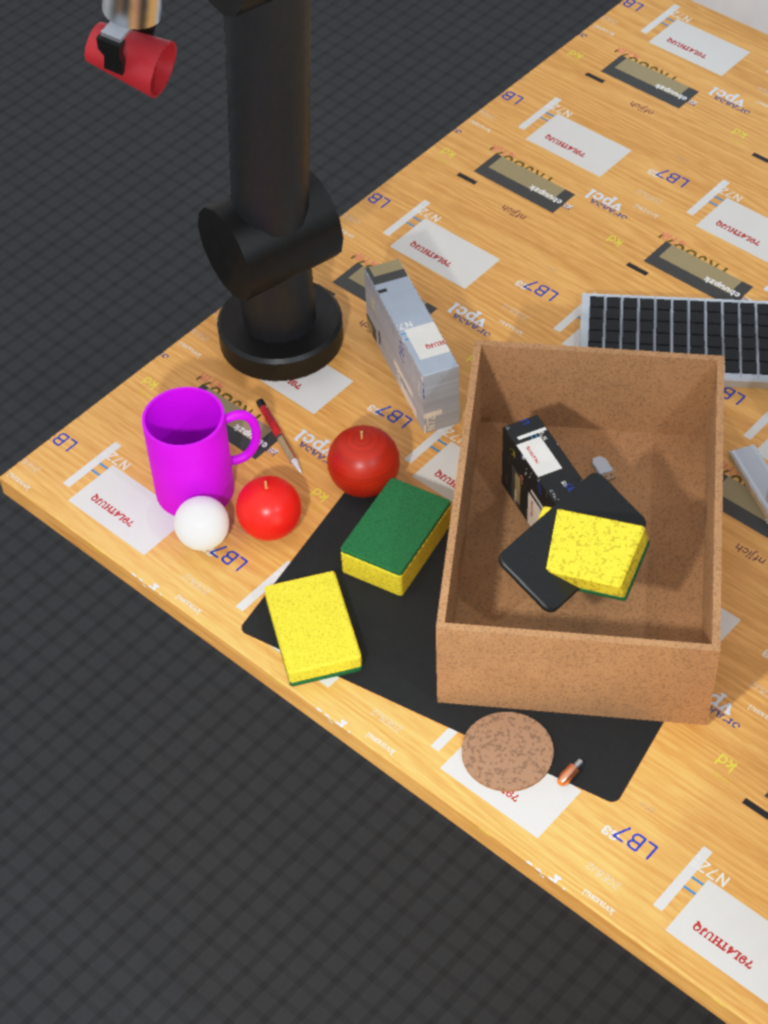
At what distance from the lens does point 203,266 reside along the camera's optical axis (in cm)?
361.8

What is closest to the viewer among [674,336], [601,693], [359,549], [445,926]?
[601,693]

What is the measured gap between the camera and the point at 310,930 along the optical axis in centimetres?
269.8

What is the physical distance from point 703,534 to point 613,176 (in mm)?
581

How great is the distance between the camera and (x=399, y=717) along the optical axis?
71.52 inches

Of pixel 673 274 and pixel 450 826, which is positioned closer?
pixel 673 274

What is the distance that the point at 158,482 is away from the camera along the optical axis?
196.5 cm

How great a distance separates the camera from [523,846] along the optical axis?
1.721m

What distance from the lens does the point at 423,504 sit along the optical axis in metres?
1.938

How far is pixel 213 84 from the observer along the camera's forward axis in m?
3.986

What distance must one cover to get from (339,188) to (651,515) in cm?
193.7

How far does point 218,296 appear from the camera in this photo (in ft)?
11.687

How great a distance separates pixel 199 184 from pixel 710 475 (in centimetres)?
208.4

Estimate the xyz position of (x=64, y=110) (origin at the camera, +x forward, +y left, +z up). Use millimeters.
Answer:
(3946, 671, 844)

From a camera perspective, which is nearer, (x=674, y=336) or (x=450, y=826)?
(x=674, y=336)

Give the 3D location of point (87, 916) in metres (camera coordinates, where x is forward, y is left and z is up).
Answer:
(2.724, 0.430, -0.587)

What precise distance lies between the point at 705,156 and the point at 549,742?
2.949 feet

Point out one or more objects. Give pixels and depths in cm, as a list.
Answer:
- plug [569,773]: 175.5 cm
- coaster [507,751]: 178.2 cm
